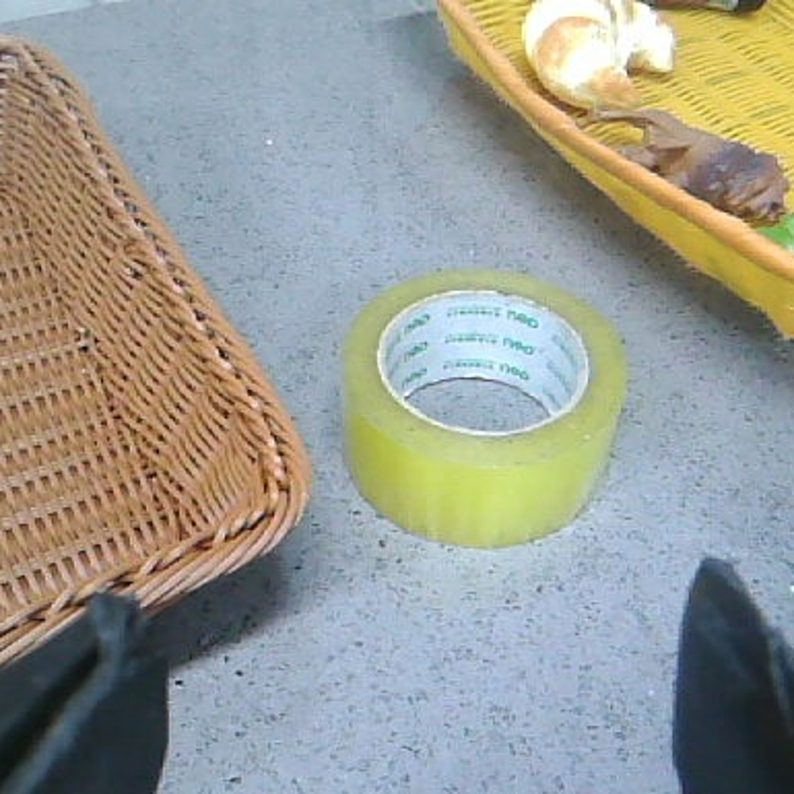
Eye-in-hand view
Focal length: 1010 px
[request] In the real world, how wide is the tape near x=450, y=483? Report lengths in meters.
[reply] 0.100 meters
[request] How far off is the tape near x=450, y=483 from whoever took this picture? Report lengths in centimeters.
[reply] 36.2 centimeters or so.
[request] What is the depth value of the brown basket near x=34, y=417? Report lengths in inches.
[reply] Depth: 15.7 inches.
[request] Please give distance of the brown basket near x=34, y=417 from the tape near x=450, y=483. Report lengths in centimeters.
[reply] The distance is about 17.0 centimeters.
